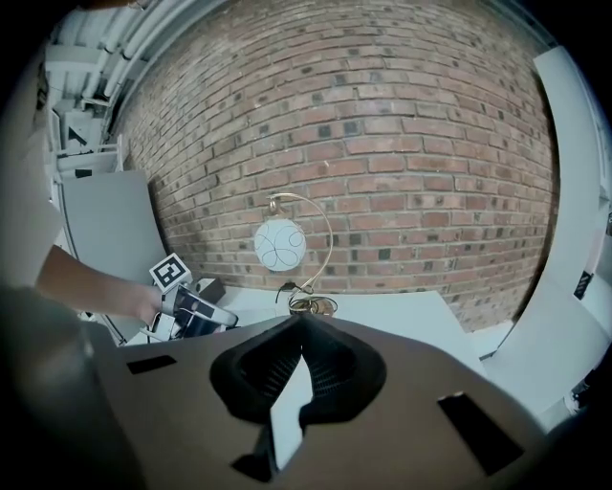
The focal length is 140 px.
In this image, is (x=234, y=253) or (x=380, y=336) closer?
(x=380, y=336)

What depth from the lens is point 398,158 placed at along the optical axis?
0.352 metres

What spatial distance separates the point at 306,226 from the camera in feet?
1.635

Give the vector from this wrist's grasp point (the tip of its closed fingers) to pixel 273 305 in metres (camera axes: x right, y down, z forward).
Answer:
(-0.124, 0.203, 0.442)

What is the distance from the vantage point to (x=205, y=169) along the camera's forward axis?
0.511 m

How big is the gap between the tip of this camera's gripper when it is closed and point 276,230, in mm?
230

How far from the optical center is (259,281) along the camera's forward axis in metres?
0.644

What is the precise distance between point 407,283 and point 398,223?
24.6 centimetres

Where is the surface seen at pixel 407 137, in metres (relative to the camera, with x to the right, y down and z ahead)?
(0.306, -0.314, 0.320)

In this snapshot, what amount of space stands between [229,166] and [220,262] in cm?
46.1

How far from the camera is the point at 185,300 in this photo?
20.6 cm

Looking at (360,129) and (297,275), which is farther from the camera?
(297,275)

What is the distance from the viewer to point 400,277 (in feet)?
1.562

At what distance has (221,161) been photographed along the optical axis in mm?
482

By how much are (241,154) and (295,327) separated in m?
0.574

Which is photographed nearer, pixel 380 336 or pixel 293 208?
pixel 380 336

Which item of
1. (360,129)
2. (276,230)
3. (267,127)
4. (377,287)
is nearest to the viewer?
(276,230)

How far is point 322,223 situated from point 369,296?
1.105ft

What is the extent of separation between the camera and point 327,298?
20.42 inches

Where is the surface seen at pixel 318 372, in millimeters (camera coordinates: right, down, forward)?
(9, 85, 75)

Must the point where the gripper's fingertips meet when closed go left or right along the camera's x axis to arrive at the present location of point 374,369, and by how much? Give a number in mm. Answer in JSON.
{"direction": "right", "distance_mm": 34}

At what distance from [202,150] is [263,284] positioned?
2.176 feet

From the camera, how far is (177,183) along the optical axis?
1.878 feet

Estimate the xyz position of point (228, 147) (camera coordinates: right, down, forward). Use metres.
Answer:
(-0.296, -0.362, 0.456)

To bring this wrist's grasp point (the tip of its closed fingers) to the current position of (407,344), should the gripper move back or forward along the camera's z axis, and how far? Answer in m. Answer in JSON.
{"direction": "back", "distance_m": 0.053}

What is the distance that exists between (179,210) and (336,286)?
881 mm

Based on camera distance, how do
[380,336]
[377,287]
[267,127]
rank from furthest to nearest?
1. [377,287]
2. [267,127]
3. [380,336]
